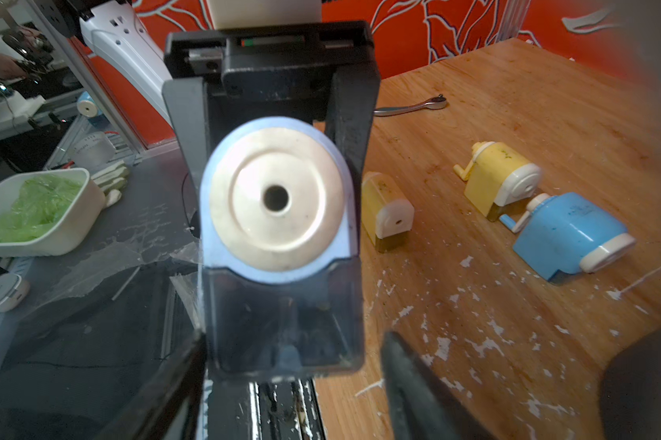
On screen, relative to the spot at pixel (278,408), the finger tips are higher.
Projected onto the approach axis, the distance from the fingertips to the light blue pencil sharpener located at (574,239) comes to 16.7 centimeters.
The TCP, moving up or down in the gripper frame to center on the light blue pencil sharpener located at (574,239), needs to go 7.2 centimeters down.
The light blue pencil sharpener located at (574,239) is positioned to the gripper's right.
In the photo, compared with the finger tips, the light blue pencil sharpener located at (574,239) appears higher.
